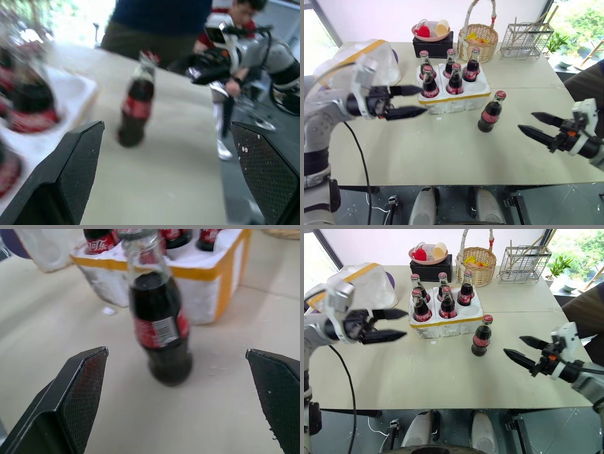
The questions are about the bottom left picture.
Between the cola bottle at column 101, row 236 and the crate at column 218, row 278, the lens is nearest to the crate.
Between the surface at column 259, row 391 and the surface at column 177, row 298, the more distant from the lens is the surface at column 177, row 298.
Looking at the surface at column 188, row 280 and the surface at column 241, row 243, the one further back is the surface at column 241, row 243.
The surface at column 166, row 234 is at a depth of 30.7 cm.
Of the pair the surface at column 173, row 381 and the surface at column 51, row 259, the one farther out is the surface at column 51, row 259.
